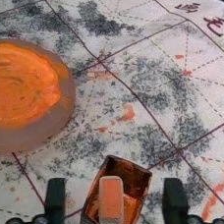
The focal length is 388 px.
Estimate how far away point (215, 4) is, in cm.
38.0
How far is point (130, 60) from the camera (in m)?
0.321
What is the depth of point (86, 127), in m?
0.274
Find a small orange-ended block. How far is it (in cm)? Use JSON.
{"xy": [111, 200], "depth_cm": 16.9}
